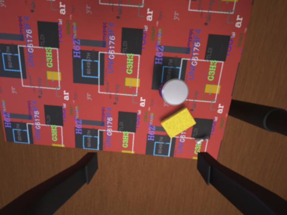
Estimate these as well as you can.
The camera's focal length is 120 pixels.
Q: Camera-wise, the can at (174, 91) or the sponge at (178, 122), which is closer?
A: the can
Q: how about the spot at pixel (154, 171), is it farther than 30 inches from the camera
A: yep
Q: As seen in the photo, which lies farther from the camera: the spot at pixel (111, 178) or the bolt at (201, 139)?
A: the spot at pixel (111, 178)
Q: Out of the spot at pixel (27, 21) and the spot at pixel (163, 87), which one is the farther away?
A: the spot at pixel (27, 21)
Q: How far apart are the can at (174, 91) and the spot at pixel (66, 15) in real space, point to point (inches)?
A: 17.2 inches
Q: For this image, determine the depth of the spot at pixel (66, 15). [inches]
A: 15.9 inches
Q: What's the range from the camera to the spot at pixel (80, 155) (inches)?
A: 51.2 inches
